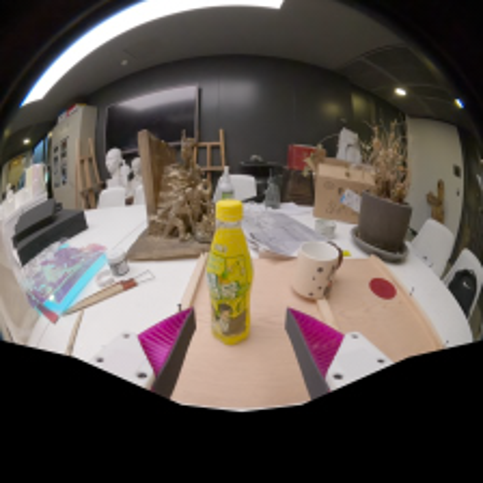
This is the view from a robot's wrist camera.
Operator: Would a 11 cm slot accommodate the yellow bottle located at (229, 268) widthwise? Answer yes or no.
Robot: yes
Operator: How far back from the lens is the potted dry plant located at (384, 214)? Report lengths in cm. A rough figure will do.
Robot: approximately 48 cm
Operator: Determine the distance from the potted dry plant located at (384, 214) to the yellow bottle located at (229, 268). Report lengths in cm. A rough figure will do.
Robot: approximately 56 cm
